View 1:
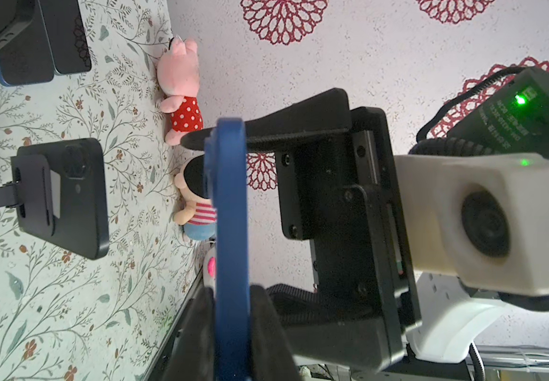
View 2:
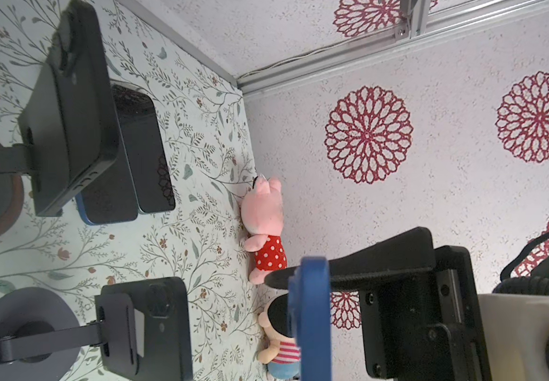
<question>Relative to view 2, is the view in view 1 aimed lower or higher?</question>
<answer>lower</answer>
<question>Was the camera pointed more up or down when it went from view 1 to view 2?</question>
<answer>up</answer>
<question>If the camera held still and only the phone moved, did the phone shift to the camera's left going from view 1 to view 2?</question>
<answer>no</answer>
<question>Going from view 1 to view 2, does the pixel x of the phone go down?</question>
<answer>no</answer>
